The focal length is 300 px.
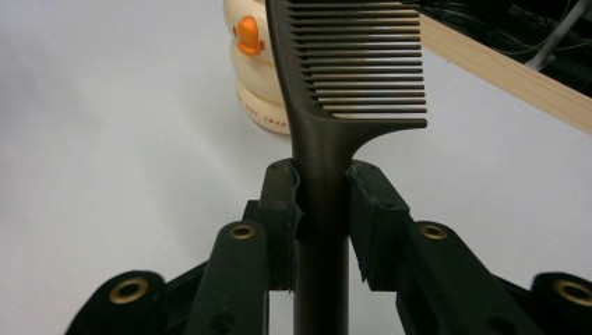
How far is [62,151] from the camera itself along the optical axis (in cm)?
23.4

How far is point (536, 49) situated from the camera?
1.381 meters

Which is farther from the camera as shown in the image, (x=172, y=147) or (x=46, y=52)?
(x=46, y=52)

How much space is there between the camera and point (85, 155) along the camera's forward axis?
0.762 ft

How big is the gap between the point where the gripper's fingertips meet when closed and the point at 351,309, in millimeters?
98

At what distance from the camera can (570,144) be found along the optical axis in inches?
9.81

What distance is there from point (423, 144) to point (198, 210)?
181mm

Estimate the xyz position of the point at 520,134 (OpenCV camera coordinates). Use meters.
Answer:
(0.189, -0.027, 0.254)

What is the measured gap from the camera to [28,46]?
0.310m

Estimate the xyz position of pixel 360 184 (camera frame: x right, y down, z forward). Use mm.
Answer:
(18, 5, 84)

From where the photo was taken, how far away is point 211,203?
0.692 feet

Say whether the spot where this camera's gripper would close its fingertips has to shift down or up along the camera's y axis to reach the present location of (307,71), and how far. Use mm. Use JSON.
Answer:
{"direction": "up", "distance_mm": 37}

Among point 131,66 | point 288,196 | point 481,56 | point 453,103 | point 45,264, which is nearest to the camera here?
point 288,196

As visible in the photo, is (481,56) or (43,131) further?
(481,56)

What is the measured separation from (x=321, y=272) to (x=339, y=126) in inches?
1.74

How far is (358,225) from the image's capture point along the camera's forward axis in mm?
85

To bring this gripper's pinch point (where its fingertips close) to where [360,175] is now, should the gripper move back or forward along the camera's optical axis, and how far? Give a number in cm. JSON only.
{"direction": "back", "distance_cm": 2.3}

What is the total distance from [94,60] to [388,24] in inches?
12.43

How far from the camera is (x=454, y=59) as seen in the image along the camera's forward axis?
35.1cm

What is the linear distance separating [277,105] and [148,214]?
116 mm

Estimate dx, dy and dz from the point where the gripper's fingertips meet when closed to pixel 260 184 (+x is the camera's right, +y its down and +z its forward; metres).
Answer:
(-0.034, 0.006, 0.108)

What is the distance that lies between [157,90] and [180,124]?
2.12 inches

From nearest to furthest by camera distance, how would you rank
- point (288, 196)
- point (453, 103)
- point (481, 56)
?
point (288, 196), point (453, 103), point (481, 56)

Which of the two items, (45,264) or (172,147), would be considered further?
(172,147)

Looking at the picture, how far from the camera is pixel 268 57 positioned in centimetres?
18.7

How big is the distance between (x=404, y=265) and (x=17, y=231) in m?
0.241

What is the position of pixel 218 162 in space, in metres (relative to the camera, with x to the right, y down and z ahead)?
(-0.059, -0.003, 0.232)
